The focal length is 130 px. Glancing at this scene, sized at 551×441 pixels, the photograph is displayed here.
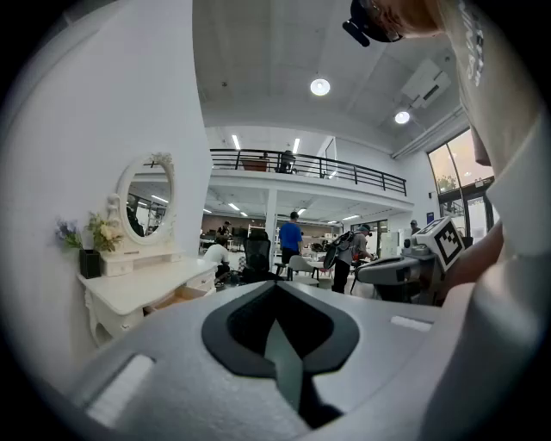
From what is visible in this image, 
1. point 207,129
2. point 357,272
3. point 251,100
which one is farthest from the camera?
point 207,129

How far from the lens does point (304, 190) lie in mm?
3701

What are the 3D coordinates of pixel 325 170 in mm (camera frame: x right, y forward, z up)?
(1652, 3990, 1594)

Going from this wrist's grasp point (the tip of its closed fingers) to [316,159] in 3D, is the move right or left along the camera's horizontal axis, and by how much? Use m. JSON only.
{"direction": "right", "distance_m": 1.368}

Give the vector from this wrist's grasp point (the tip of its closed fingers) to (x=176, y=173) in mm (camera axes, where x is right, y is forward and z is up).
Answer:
(-940, 885, 478)

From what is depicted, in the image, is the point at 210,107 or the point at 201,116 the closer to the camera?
the point at 201,116

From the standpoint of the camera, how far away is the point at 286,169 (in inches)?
154.10

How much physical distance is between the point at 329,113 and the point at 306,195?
3.130 m

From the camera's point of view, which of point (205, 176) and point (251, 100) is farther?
point (251, 100)

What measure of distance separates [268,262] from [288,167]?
3022 millimetres

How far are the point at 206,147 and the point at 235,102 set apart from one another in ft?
12.060

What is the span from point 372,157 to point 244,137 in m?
5.352

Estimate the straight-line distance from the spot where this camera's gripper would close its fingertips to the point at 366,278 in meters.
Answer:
0.151

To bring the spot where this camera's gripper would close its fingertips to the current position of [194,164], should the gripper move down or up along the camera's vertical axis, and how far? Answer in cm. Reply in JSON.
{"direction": "up", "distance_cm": 69.4}

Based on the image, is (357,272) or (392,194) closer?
(357,272)

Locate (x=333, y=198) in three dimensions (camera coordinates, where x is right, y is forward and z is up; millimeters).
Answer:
(1864, 3957, 662)

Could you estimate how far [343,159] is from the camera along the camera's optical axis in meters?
4.221

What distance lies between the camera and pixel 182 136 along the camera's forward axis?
0.964m

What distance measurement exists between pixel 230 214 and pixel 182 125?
215.16 inches

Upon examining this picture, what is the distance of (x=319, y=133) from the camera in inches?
159.29

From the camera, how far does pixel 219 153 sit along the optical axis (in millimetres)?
3933

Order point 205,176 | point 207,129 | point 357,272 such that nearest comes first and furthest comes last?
point 357,272, point 205,176, point 207,129

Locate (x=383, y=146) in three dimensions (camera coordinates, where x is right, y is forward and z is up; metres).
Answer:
(4.332, 3.917, 2.911)

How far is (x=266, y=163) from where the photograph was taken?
153.15 inches

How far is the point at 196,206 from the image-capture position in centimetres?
149.6

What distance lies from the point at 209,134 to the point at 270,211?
4.497 metres

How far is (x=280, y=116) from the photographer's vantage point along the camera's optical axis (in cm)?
373.4
